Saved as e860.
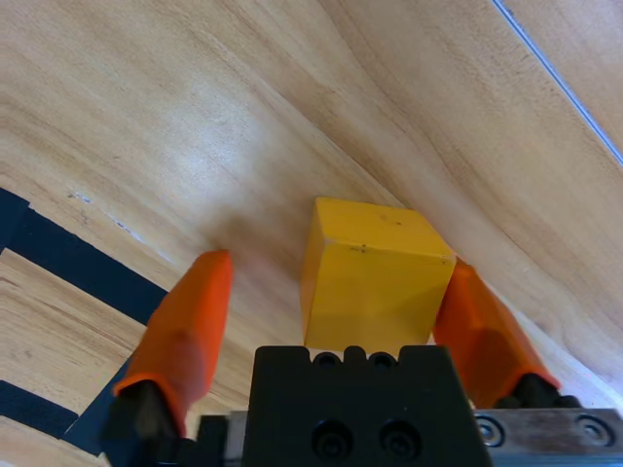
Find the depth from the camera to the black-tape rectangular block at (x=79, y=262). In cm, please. That's 14.6 centimeters.
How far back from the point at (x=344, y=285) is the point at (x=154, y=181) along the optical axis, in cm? It's 2.1 centimeters deeper.
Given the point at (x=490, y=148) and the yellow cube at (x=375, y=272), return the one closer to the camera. Closer: the yellow cube at (x=375, y=272)
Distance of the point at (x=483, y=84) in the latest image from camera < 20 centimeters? yes
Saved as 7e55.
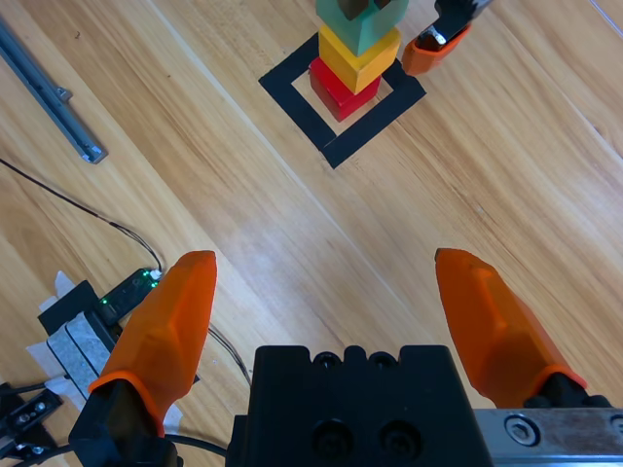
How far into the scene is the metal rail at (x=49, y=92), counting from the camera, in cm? About 32.2 centimeters from the camera.
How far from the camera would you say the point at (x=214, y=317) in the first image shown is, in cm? 11.7 centimeters from the camera.
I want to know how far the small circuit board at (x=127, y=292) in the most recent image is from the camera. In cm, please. Its depth is about 31.8 centimeters.
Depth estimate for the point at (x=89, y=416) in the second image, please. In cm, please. Around 7.4 centimeters.
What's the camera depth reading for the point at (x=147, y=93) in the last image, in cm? The depth is 33.3 centimeters.
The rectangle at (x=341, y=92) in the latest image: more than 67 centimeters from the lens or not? no
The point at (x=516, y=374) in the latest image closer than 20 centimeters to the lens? yes
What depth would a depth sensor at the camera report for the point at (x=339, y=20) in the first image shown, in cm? About 11.9 centimeters.
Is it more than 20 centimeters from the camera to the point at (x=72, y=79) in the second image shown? yes
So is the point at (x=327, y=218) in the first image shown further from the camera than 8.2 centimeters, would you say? yes
